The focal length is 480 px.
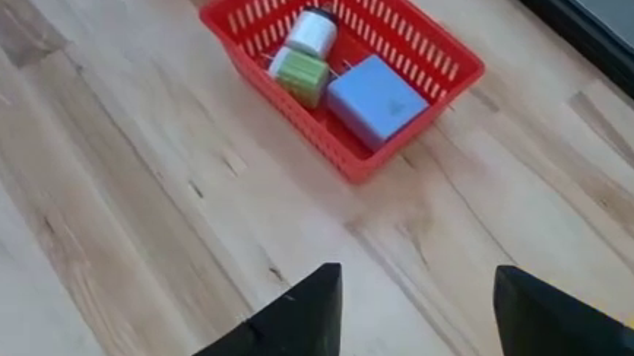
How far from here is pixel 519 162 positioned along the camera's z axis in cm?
32.7

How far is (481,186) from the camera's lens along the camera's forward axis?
319 millimetres

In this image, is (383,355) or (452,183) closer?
(383,355)

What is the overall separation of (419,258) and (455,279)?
0.026 m

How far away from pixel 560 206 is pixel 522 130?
0.064 meters

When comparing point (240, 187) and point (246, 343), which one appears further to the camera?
point (240, 187)

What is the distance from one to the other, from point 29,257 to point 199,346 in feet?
0.385

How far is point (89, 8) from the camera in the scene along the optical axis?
391 millimetres

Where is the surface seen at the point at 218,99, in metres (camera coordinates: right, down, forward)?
(-0.069, -0.055, 0.353)

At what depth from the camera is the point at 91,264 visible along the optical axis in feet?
0.983

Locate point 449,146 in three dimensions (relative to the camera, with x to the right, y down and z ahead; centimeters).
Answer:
(9.5, -2.3, 33.3)

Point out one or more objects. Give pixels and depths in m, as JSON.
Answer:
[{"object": "white cylinder", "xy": [311, 34], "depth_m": 0.339}, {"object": "blue block", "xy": [374, 99], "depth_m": 0.316}]

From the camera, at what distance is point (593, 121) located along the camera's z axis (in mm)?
342

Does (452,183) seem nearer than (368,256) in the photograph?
No

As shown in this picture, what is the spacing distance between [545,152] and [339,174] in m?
0.152

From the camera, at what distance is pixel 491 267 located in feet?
0.962

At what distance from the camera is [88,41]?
377 mm

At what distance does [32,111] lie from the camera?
349 mm
